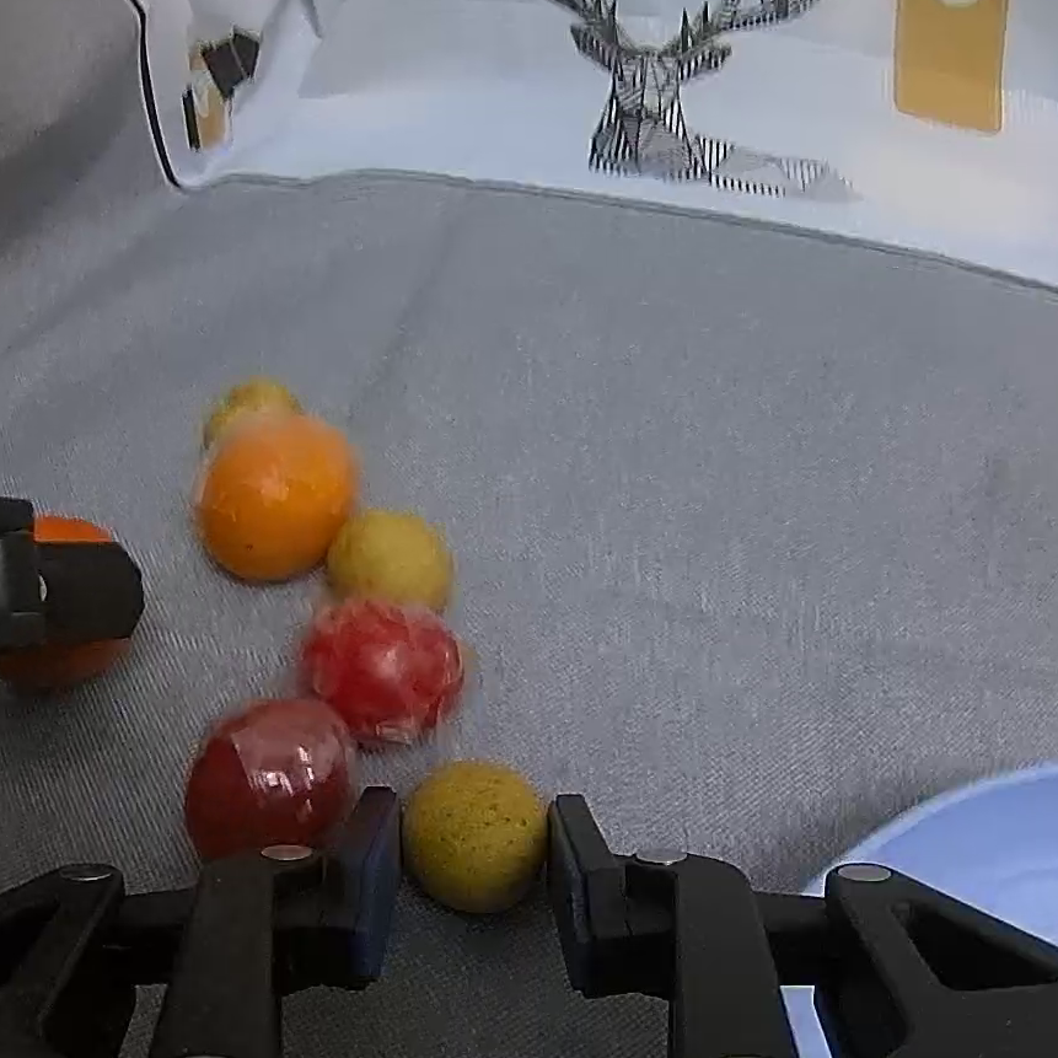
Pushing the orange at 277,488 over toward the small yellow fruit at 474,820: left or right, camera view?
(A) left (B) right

(B) right

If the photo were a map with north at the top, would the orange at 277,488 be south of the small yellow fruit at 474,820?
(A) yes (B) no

(B) no

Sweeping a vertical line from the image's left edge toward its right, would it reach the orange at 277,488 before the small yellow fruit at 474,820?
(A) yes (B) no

(A) yes

